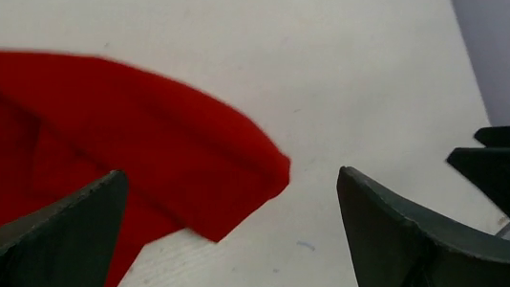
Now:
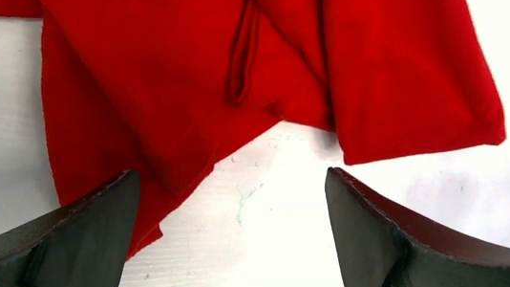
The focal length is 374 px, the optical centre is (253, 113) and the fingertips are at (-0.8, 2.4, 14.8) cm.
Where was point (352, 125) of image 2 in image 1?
[194, 219]
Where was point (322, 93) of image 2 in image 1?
[160, 212]
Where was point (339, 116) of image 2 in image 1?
[181, 219]
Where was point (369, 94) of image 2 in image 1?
[186, 197]
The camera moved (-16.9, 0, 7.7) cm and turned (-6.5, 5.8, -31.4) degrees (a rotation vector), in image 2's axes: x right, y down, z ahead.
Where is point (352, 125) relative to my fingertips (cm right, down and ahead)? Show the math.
Same point in image 1: (194, 219)
Lens distortion: small
With the camera's turn undone = (194, 219) rotated by (6.5, -5.8, 31.4) degrees = (122, 122)
Shift in x = 122 - 352 = -230 px
Pixels from centre = 122 - 253 = -131 px
Depth = (focal length * move right - pixels from centre * move ahead) / shift = (374 * (-16.9) - (-131) * 7.7) / (-230) = (-6320.6 - (-1008.7)) / (-230) = -5311.9 / (-230) = 23.1 cm
Right of the camera = (x - centre x) * depth / focal length = (352 - 253) * 23.1 / 374 = 6.1 cm
Down from the camera = (y - centre y) * depth / focal length = (125 - 113) * 23.1 / 374 = 0.7 cm
From the fingertips = (right, down, depth) - fingertips = (6.1, 0.7, 23.1) - (-0.8, 2.4, 14.8) = (6.9, -1.7, 8.3) cm
Would the fingertips close on that exact spot? no
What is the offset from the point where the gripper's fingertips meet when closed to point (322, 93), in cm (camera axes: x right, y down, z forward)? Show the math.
Same point in image 1: (160, 212)
Lens distortion: small
With the camera's turn undone = (160, 212) rotated by (6.5, -5.8, 31.4) degrees = (94, 99)
Shift in x = 94 - 322 = -228 px
Pixels from centre = 94 - 253 = -159 px
Depth = (focal length * move right - pixels from centre * move ahead) / shift = (374 * (-16.9) - (-159) * 7.7) / (-228) = (-6320.6 - (-1224.3)) / (-228) = -5096.3 / (-228) = 22.4 cm
Right of the camera = (x - centre x) * depth / focal length = (322 - 253) * 22.4 / 374 = 4.1 cm
Down from the camera = (y - centre y) * depth / focal length = (93 - 113) * 22.4 / 374 = -1.2 cm
From the fingertips = (right, down, depth) - fingertips = (4.1, -1.2, 22.4) - (-0.8, 2.4, 14.8) = (4.9, -3.6, 7.6) cm
Would the fingertips close on that exact spot? no
